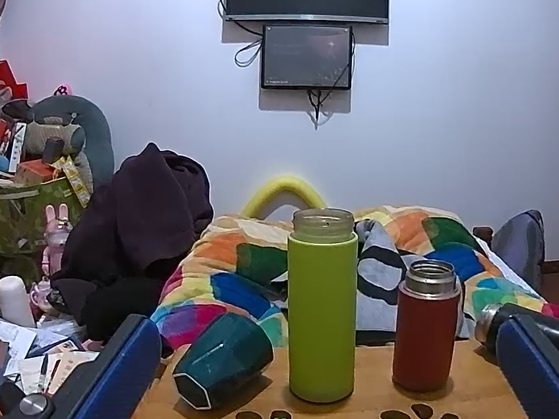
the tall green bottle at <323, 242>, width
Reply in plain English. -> About 6 cm, judging by the image.
